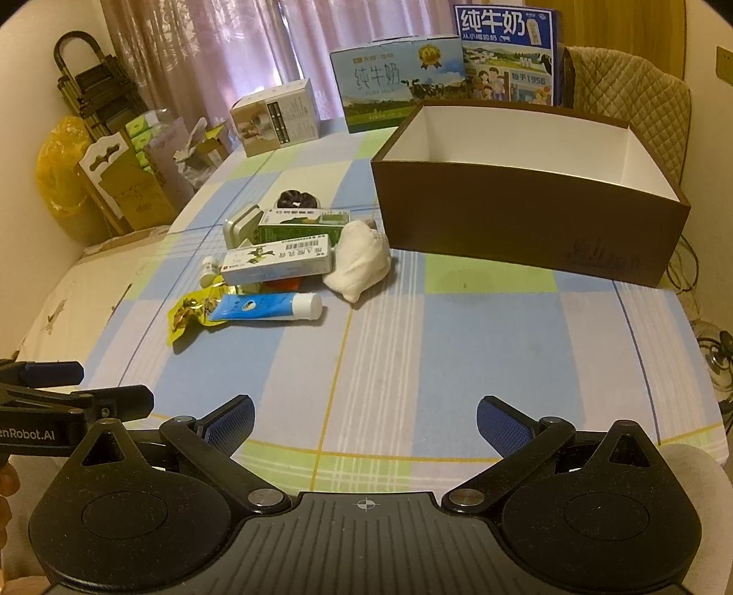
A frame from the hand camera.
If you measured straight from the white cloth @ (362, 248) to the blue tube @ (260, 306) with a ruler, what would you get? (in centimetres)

13.2 centimetres

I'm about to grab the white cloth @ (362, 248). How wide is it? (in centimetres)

6.3 centimetres

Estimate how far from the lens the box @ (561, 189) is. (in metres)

0.267 metres

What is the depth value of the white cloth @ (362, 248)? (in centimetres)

34.9 centimetres

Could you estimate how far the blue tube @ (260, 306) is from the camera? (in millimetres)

375 millimetres

